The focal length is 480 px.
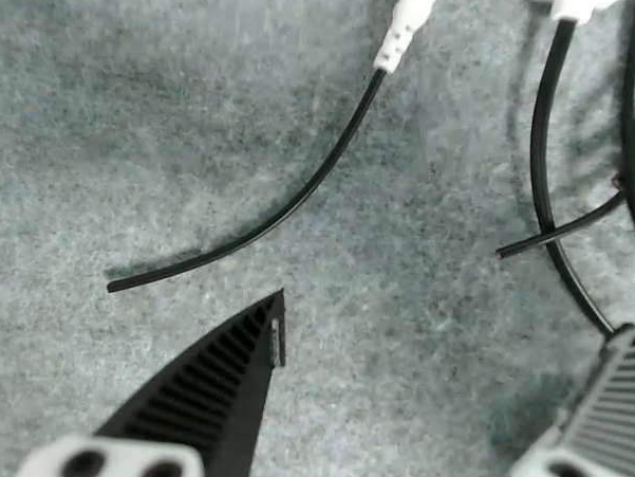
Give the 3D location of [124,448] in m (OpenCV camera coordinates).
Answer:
(-0.030, 0.032, 0.073)

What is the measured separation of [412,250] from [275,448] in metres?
0.09

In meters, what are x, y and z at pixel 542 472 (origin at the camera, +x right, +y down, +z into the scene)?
(0.031, 0.033, 0.067)

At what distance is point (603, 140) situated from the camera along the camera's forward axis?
16.8cm

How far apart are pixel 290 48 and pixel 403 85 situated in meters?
0.04

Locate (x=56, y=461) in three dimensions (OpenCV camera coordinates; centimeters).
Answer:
(-3.8, 3.2, 6.9)

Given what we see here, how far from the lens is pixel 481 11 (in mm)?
163

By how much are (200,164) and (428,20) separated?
9.2cm

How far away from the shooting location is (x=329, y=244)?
0.17 metres

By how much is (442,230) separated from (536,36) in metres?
0.07

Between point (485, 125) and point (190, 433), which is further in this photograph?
point (485, 125)

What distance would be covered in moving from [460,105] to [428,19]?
3.1 cm

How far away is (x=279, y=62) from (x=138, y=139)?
0.183 feet

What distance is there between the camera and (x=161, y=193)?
0.17 meters

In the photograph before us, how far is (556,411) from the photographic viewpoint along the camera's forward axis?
17.8 centimetres

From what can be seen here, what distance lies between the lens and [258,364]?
4.33 inches

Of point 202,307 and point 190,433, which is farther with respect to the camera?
point 202,307

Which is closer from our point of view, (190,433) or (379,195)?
(190,433)

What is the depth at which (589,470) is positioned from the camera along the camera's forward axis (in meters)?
0.07

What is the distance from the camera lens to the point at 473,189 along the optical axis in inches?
6.64

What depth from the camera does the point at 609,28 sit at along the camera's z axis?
16.4 cm
